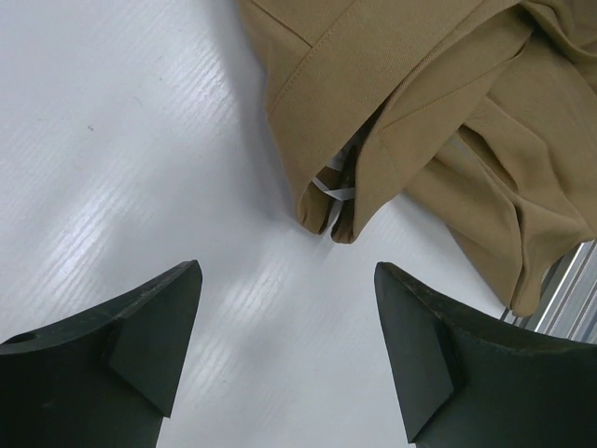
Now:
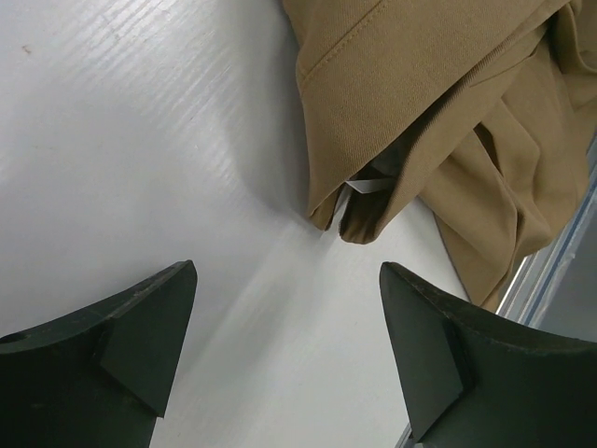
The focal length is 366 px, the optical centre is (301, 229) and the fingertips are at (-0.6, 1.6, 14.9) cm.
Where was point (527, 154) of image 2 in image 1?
[530, 149]
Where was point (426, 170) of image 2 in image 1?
[402, 175]
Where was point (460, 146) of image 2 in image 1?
[442, 150]
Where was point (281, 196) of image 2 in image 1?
[278, 208]
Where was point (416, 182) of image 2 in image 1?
[386, 186]
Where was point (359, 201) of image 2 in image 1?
[346, 208]
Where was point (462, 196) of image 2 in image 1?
[457, 196]
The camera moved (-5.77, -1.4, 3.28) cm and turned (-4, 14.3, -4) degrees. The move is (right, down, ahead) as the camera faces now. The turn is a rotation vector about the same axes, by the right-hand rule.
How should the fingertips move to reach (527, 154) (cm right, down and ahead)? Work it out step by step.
Same point in image 1: (530, 149)
Lens distortion: small
With the camera's turn undone = (530, 149) rotated by (4, -14.3, 4) degrees = (426, 144)
Disparity in x = 426 − 527 = -101 px
Pixels from centre = 426 − 301 = 125 px
Depth = (focal length × move right − pixels from centre × move ahead) ÷ disparity = (366 × (-5.77) − 125 × 3.28) ÷ (-101) = (-2111.82 − 410) ÷ (-101) = -2521.82 ÷ (-101) = 25.0 cm
Right of the camera ≈ 15.7 cm
Down from the camera ≈ -5.2 cm
From the fingertips = (right, down, depth) − fingertips = (15.7, -5.2, 25.0) − (-0.6, 1.6, 14.9) = (16.3, -6.8, 10.1) cm
Between the fingers? no
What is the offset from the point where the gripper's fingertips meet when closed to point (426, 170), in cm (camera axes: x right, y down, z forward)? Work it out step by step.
Same point in image 1: (402, 175)
Lens distortion: small
With the camera's turn undone = (402, 175) rotated by (4, -14.3, 4) degrees = (313, 155)
Disparity in x = 313 − 426 = -113 px
Pixels from centre = 313 − 301 = 12 px
Depth = (focal length × move right − pixels from centre × move ahead) ÷ disparity = (366 × (-5.77) − 12 × 3.28) ÷ (-113) = (-2111.82 − 39.36) ÷ (-113) = -2151.18 ÷ (-113) = 19.0 cm
Right of the camera = (x − centre x) × depth ÷ focal length = (426 − 301) × 19.0 ÷ 366 = 6.5 cm
Down from the camera = (y − centre y) × depth ÷ focal length = (170 − 229) × 19.0 ÷ 366 = -3.1 cm
From the fingertips = (right, down, depth) − fingertips = (6.5, -3.1, 19.0) − (-0.6, 1.6, 14.9) = (7.1, -4.7, 4.1) cm
Between the fingers? no
